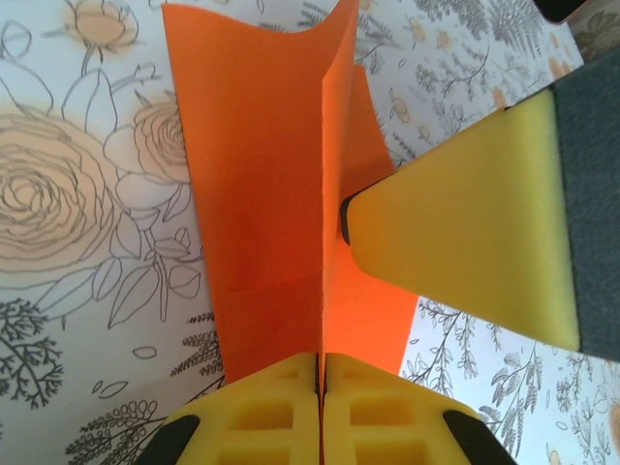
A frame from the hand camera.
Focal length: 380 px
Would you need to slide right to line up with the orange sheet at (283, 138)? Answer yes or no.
No.

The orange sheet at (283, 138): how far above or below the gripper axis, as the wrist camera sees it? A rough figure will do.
Up 4 centimeters.

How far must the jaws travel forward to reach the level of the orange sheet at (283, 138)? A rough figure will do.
6 centimeters.

